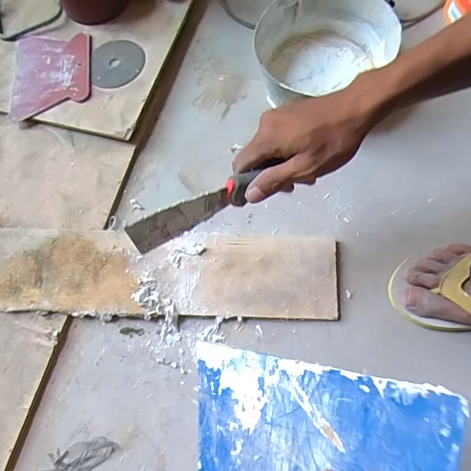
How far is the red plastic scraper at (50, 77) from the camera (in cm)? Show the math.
Edges: (31, 35), (31, 117)
Actual span ≈ 12.8 cm
Span in pixels = 117 − 35 = 82 px
Focal length ≈ 390 px
Depth = focal length × actual span ÷ span in pixels = 390 × 12.8 ÷ 82 = 60.9 cm
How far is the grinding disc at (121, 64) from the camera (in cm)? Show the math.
Edges: (91, 63), (145, 63)
Actual span ≈ 8.3 cm
Span in pixels = 145 − 91 = 54 px
Depth = focal length × actual span ÷ span in pixels = 390 × 8.3 ÷ 54 = 59.9 cm
